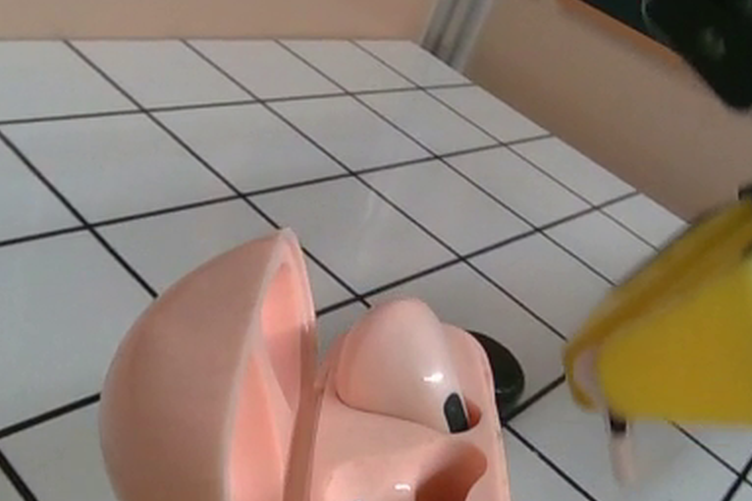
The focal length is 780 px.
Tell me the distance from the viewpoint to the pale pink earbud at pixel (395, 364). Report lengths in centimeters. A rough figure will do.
Depth: 8 cm.
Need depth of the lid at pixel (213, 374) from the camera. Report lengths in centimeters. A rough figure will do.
About 7 cm.
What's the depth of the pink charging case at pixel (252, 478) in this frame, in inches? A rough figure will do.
Approximately 3 in.
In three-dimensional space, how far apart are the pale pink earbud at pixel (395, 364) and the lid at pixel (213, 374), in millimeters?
23 mm or so.
